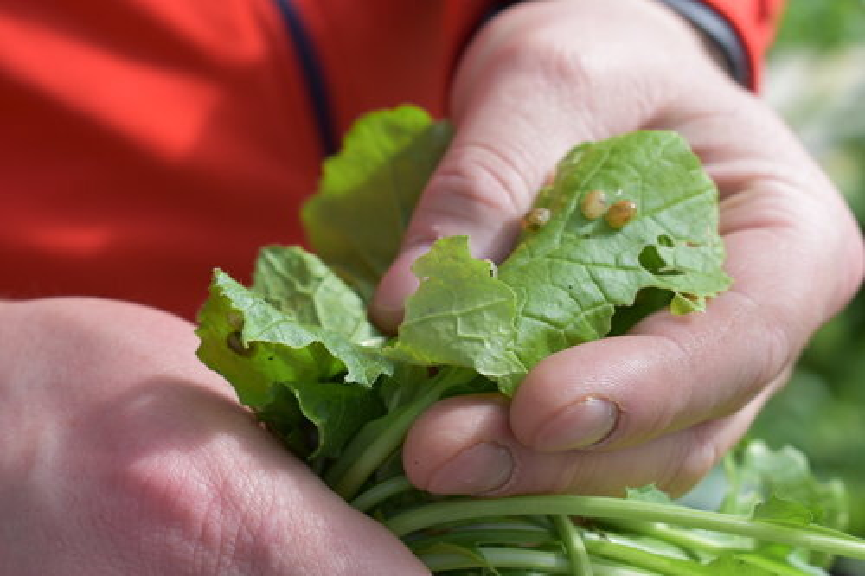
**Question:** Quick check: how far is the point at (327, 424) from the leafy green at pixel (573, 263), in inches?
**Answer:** around 1.9 in

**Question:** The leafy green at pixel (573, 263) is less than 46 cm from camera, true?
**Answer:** yes

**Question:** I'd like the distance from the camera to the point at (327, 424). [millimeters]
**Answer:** around 274 mm

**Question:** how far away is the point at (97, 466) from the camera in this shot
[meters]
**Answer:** around 0.259 m

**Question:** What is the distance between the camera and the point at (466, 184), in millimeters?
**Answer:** around 296 mm

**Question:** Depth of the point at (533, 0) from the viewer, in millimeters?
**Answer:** around 369 mm

